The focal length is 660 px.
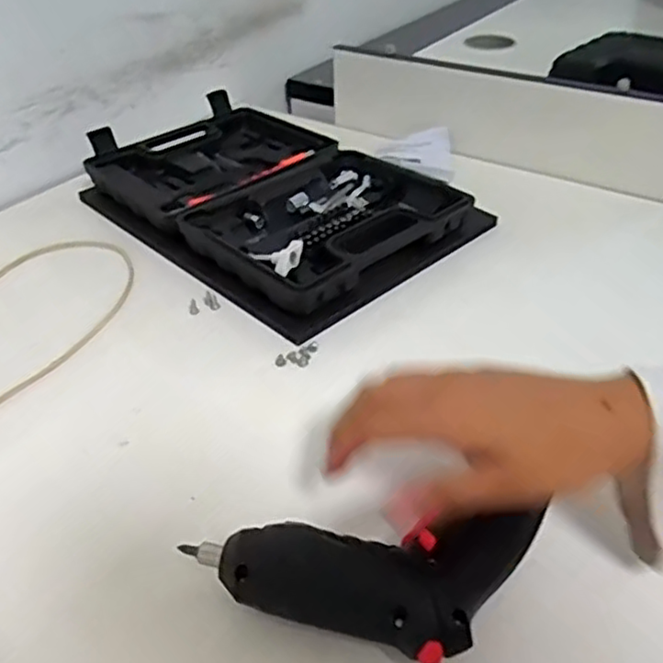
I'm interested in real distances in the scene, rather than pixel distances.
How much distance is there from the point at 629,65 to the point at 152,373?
658 mm

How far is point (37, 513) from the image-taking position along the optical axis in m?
0.383

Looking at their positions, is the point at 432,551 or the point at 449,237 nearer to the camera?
the point at 432,551

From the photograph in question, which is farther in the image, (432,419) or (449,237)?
(449,237)

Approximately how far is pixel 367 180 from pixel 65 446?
1.218 feet

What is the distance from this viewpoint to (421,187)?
61.3cm

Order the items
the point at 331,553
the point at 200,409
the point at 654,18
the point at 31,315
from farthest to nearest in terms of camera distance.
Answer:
the point at 654,18
the point at 31,315
the point at 200,409
the point at 331,553

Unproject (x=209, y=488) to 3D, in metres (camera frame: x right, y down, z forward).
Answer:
(-0.071, 0.092, 0.387)

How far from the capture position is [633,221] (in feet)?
2.216

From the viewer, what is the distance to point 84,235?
626 mm

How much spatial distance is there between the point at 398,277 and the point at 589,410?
26.2 centimetres

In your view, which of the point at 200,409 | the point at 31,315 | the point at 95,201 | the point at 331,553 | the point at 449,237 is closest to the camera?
the point at 331,553

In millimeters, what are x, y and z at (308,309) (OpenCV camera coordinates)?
(-17, -16, 487)

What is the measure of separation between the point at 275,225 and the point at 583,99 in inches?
12.66

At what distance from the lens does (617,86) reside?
62.1 centimetres

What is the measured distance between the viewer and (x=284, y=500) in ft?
1.225

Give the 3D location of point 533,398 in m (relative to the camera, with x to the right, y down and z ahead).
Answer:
(0.093, 0.031, 0.306)

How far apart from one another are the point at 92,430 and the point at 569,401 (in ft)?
0.957

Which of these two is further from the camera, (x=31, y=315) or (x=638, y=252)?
(x=638, y=252)

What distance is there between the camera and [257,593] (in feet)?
1.005

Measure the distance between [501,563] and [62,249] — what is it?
44.8cm

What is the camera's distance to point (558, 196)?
2.314 feet

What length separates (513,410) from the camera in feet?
0.992
